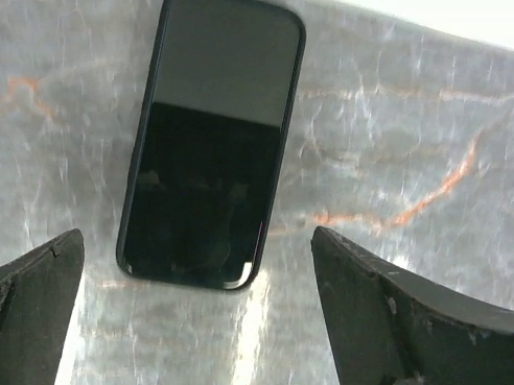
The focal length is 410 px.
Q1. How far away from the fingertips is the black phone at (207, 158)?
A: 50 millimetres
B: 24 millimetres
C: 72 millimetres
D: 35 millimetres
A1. C

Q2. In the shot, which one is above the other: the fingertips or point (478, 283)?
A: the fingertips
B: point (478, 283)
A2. A

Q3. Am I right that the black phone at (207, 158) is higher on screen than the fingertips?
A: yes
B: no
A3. A

